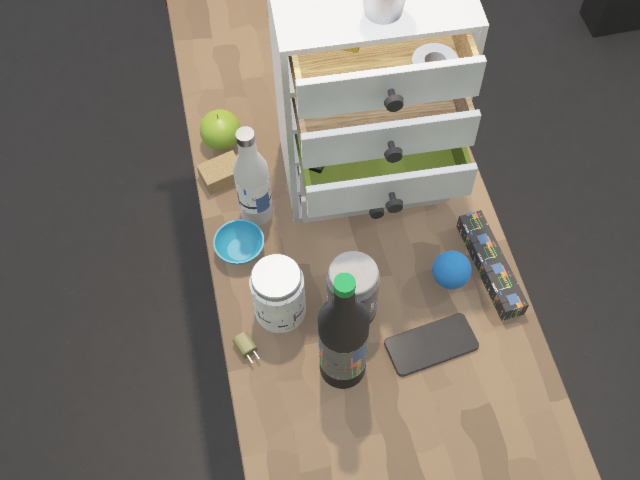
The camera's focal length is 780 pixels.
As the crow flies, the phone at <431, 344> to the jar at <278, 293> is 0.9 feet.
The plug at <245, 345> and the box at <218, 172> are 1.1 feet apart.
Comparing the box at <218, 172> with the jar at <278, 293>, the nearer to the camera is the jar.
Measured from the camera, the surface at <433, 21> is 3.6 feet away.
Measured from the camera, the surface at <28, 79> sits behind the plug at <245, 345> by 5.3 feet.
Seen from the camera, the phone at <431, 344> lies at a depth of 4.3 feet.
